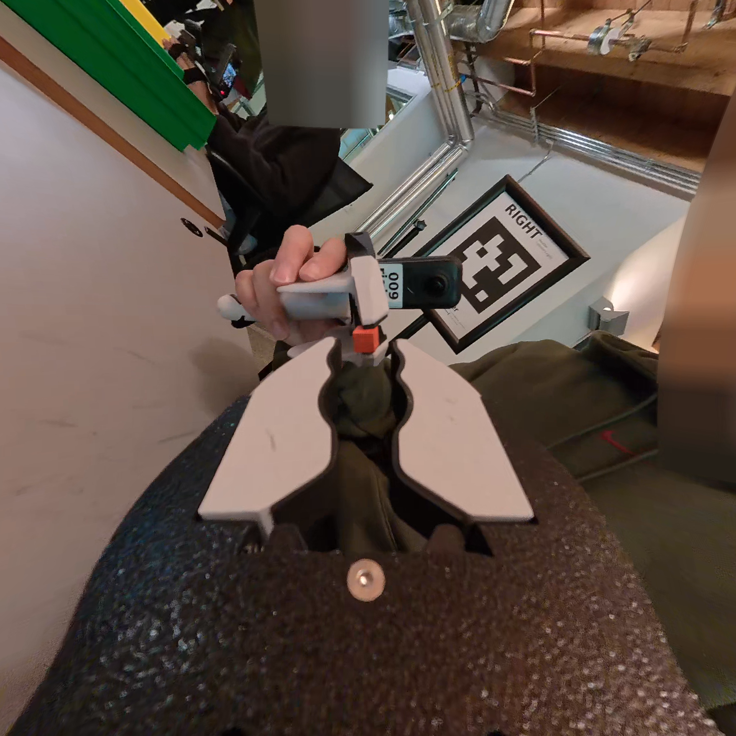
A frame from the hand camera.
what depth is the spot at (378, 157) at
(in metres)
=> around 3.630 m
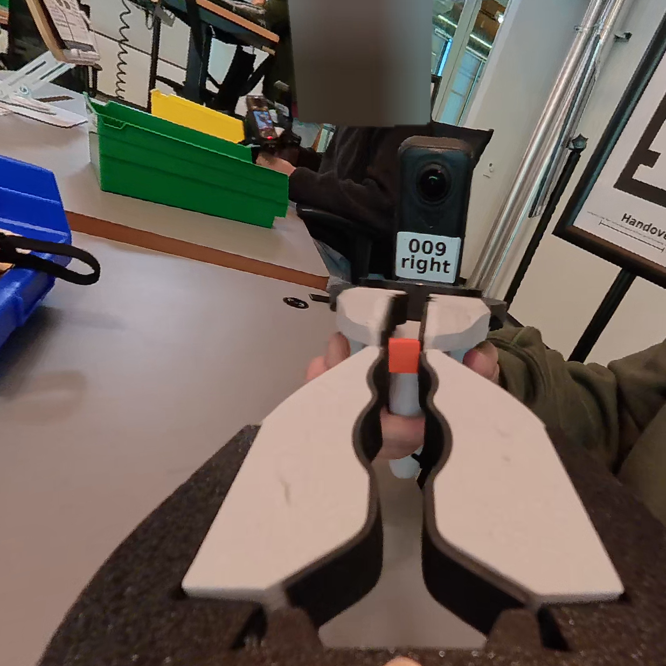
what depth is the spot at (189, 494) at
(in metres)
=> around 0.080 m
